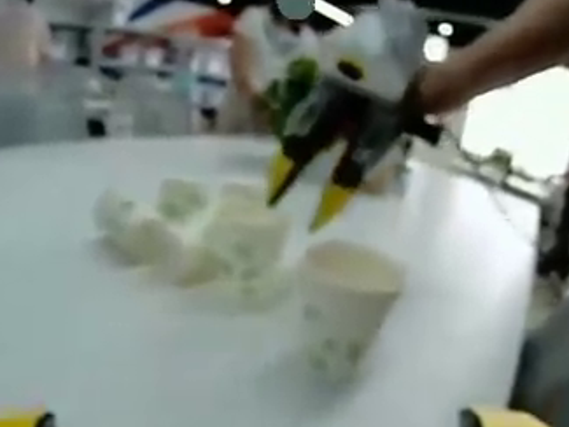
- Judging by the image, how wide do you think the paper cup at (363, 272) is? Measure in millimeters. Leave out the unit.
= 61
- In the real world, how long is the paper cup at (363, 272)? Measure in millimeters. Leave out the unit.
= 90
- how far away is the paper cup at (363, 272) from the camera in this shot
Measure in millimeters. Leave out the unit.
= 265
